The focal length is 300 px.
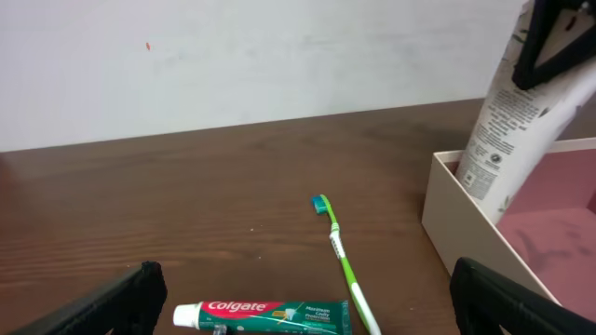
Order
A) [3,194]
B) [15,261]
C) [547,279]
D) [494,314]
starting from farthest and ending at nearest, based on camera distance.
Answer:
[3,194] > [15,261] > [547,279] > [494,314]

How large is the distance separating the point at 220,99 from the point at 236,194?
0.25 meters

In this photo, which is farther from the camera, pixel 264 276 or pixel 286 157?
pixel 286 157

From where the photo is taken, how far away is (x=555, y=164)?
0.31 m

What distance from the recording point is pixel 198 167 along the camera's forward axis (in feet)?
1.62

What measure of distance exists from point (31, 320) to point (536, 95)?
457 mm

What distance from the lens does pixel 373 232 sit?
0.34m

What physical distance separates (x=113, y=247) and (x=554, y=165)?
49.6cm

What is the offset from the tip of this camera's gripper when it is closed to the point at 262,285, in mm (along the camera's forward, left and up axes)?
(198, 36, -80)

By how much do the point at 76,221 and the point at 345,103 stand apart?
0.49 m

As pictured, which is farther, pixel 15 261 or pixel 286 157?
pixel 286 157

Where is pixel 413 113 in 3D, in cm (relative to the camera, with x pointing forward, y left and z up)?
(59.9, -22.3, 10.8)

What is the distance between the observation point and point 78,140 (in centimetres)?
60.4

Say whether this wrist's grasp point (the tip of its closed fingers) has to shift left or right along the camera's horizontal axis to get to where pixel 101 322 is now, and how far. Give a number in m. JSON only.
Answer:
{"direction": "left", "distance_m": 0.044}

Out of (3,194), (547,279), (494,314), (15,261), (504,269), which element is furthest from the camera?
(3,194)

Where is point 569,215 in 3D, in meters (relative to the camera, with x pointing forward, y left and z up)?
(0.332, -0.298, -0.052)

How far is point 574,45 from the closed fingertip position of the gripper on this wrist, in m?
0.19

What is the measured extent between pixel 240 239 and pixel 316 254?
9.0cm

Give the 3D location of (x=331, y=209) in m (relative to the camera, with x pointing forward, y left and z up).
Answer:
(0.369, -0.037, -0.051)

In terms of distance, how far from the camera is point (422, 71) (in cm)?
59.7

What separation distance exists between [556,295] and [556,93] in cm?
18.0

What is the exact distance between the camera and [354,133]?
549 mm

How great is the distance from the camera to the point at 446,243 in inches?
11.10

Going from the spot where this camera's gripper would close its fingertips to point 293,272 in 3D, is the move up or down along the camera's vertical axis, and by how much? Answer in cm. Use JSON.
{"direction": "down", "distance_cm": 7.1}

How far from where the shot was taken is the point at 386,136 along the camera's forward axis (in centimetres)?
52.8

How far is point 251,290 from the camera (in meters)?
0.29

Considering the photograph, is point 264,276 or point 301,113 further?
point 301,113
